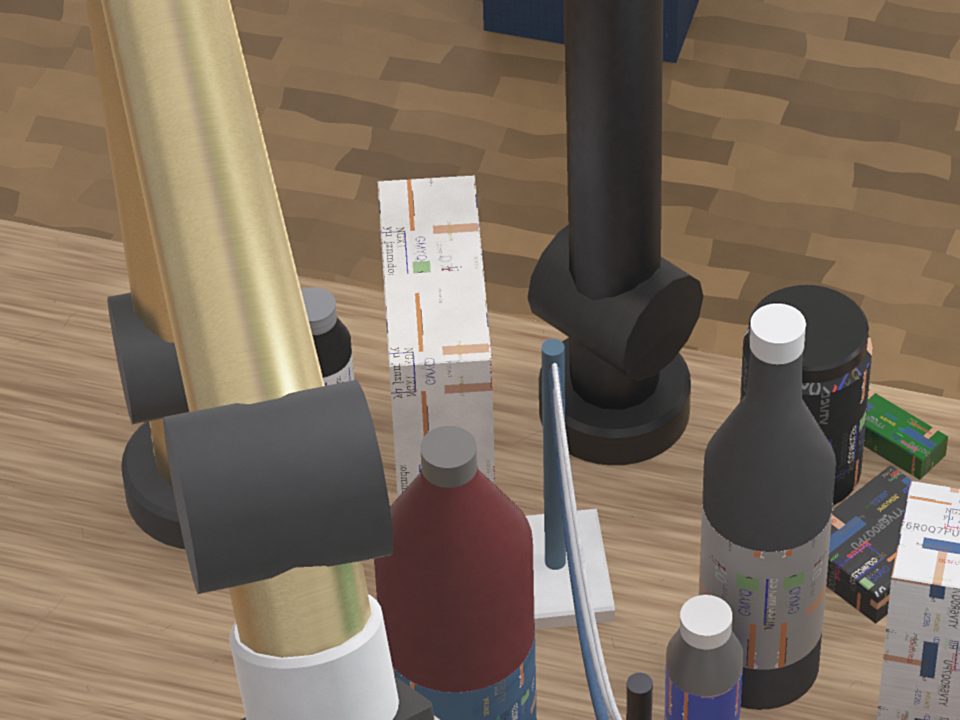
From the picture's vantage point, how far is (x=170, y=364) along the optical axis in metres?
2.015

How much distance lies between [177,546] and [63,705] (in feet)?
0.449

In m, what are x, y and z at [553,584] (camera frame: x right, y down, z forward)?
(0.046, 0.140, 2.076)

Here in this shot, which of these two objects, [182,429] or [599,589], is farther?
[599,589]

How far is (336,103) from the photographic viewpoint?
369.8cm

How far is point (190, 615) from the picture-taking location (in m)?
2.086

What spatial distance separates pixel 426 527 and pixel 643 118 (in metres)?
0.326

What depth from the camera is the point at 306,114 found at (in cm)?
368.6

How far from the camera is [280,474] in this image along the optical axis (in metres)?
1.435

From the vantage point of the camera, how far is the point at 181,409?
203.9cm

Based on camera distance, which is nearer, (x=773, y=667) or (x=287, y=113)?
(x=773, y=667)

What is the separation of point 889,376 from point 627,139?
1466 mm

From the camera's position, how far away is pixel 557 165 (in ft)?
11.878

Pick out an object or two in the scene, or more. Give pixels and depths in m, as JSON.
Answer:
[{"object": "box", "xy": [435, 317], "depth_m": 1.986}]

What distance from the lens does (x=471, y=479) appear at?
1766 millimetres

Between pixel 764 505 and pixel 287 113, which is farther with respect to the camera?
pixel 287 113

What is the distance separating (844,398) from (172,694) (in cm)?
45.3

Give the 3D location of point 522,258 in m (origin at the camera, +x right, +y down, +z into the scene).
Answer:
(0.045, -0.108, 3.524)
